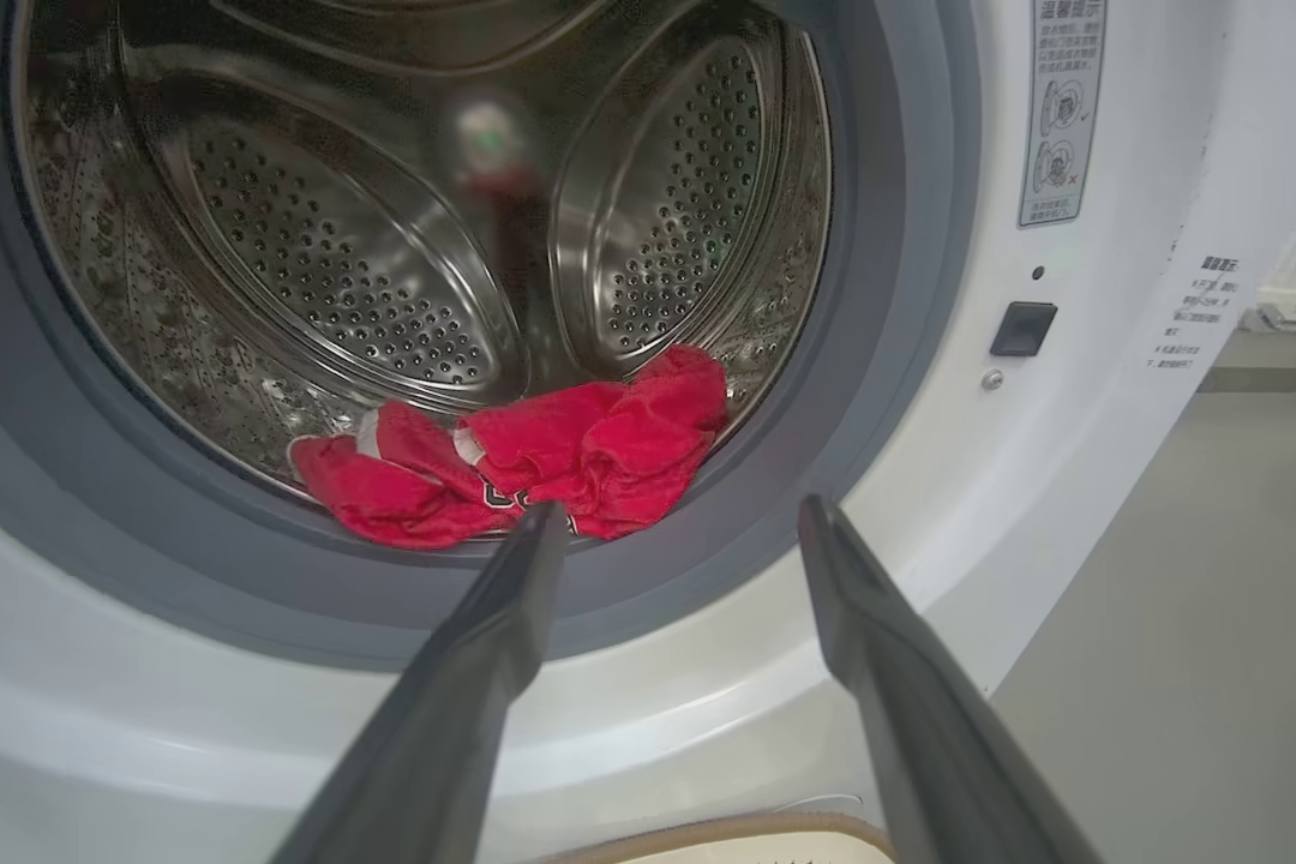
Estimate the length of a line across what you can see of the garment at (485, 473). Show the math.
Actual size ≈ 20.3 cm
Edge pixels: (328, 506), (723, 425)
Apparent size = √((723 - 328)² + (506 - 425)²) = 403 px
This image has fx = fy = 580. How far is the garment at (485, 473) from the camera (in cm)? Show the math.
Depth = focal length · actual size / apparent size = 580 · 20.3 / 403 = 29.2 cm
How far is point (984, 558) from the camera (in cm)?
28.6
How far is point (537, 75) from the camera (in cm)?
40.4
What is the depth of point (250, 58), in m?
0.385
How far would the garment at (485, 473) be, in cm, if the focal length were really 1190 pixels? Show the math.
Depth = focal length · actual size / apparent size = 1190 · 20.3 / 403 = 59.9 cm
